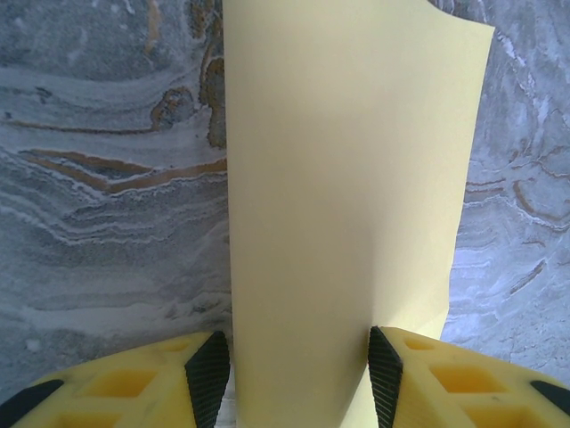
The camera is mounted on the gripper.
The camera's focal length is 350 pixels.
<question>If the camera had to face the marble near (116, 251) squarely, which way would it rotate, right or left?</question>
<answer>left</answer>
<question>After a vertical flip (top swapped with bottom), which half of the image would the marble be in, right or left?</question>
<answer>left</answer>
